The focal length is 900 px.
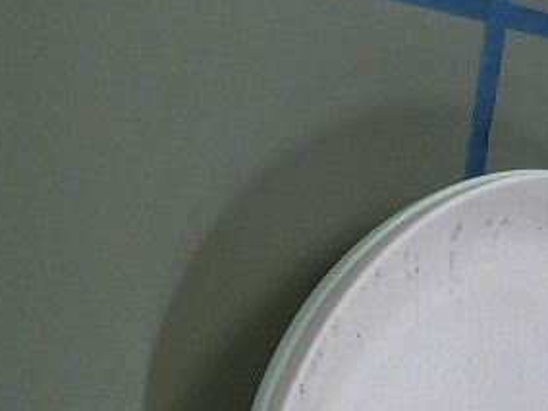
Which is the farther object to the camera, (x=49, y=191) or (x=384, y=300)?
(x=384, y=300)

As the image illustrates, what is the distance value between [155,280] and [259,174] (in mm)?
50

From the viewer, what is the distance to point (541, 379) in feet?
1.19

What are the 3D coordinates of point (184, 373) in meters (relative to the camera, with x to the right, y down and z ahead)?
(-0.030, 0.056, 0.302)

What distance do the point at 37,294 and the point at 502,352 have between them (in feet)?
0.59

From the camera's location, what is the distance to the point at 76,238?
10.97 inches

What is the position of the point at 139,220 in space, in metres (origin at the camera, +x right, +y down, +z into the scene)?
(-0.043, 0.005, 0.288)

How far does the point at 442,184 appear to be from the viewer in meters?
0.34

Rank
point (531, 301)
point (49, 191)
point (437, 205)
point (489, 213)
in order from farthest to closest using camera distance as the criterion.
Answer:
point (531, 301) > point (489, 213) > point (437, 205) > point (49, 191)

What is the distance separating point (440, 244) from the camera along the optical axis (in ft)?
1.05

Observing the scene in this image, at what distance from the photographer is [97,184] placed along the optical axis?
28.0cm

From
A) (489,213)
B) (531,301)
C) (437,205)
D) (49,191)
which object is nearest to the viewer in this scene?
(49,191)

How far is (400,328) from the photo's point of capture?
0.33m

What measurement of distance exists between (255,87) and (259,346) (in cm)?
8.9

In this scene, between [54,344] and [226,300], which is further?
[226,300]

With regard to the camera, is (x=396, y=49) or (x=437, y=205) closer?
(x=437, y=205)

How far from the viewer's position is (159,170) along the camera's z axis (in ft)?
0.95

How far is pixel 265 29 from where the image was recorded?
30.0cm

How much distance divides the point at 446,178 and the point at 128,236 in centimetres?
12.8

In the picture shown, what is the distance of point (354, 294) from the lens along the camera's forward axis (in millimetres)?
302

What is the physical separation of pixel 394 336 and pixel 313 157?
0.07 metres

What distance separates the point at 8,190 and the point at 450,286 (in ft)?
0.53

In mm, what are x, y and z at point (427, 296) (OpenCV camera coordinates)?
(55, 32, 329)
